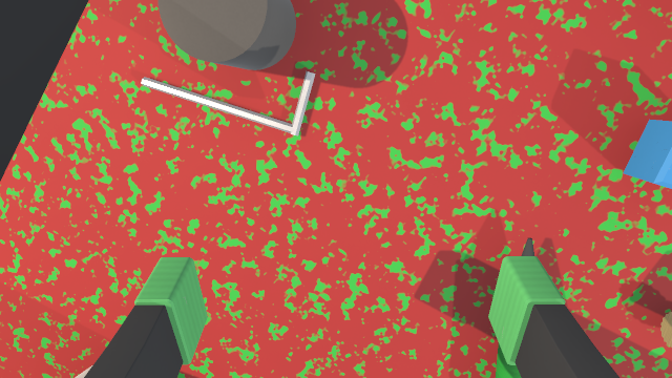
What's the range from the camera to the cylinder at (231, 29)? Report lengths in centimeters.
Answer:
~13 centimeters
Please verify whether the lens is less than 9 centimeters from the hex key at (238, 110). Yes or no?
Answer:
no
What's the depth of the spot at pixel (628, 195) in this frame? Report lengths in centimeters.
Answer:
~16 centimeters
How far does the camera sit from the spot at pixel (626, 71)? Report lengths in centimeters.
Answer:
~15 centimeters
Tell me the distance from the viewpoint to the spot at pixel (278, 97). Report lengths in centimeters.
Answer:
~17 centimeters
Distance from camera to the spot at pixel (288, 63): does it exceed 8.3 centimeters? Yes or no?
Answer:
yes
